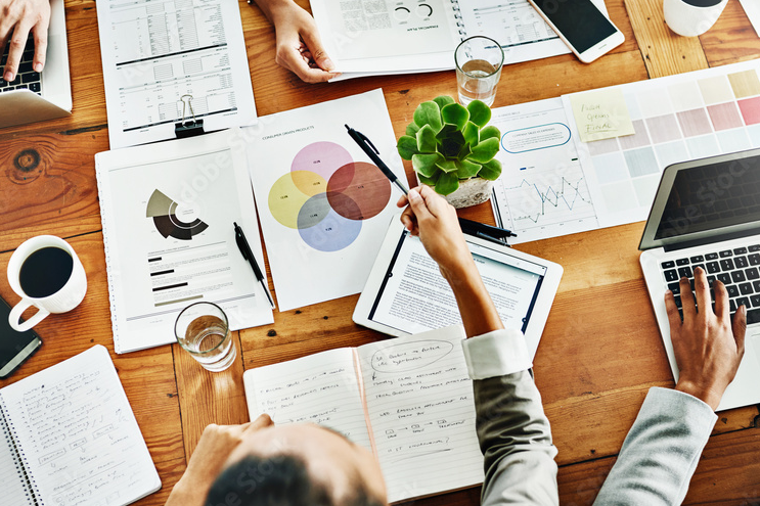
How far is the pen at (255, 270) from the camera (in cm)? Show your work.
Edges: (233, 224), (272, 307)
Actual size across the view: about 15.8 cm
Apparent size = sqrt((272 - 233)^2 + (307 - 224)^2) = 92 px
Focal length: about 600 px
Distance from the camera = focal length * actual size / apparent size = 600 * 15.8 / 92 = 103.0 cm
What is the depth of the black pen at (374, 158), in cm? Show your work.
Edges: (347, 124), (407, 193)
Actual size across the view: about 16.4 cm
Apparent size = sqrt((407 - 347)^2 + (193 - 124)^2) = 91 px
Distance from the camera = focal length * actual size / apparent size = 600 * 16.4 / 91 = 108.1 cm
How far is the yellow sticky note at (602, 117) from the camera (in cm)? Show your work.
Edges: (574, 119), (628, 109)
Actual size across the view: about 10.2 cm
Apparent size = sqrt((628 - 574)^2 + (119 - 109)^2) = 55 px
Distance from the camera = focal length * actual size / apparent size = 600 * 10.2 / 55 = 111.3 cm
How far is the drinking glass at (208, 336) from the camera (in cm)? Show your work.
Edges: (208, 301), (208, 370)
Actual size across the view: about 11.3 cm
Apparent size = 370 - 301 = 69 px
Distance from the camera = focal length * actual size / apparent size = 600 * 11.3 / 69 = 98.3 cm
